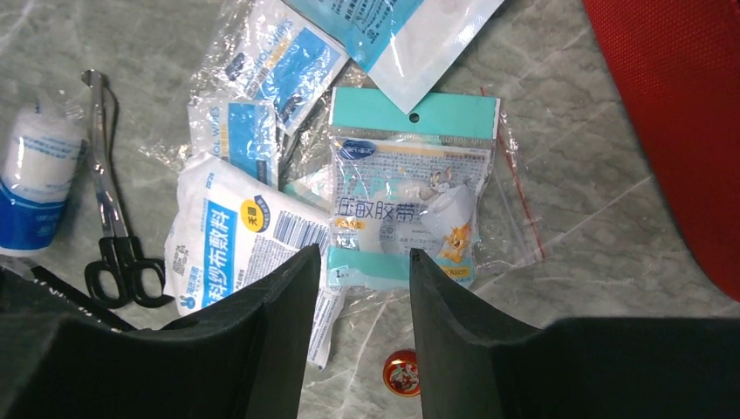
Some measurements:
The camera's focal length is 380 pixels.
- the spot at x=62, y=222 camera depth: 9.5 inches
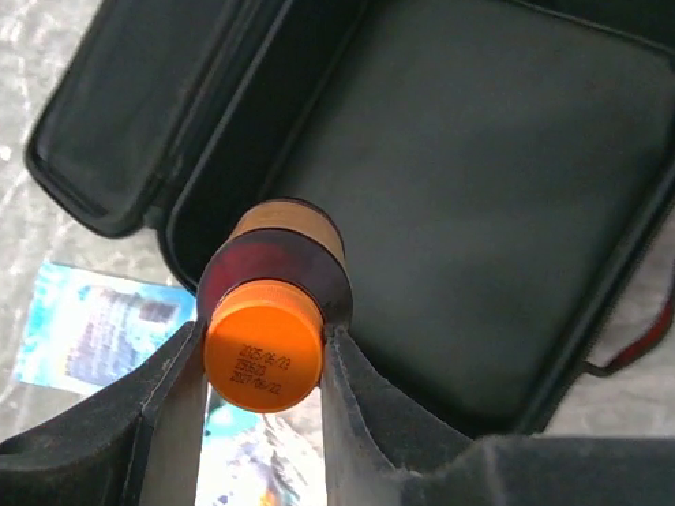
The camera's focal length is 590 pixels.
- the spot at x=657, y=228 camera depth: 9.9 inches
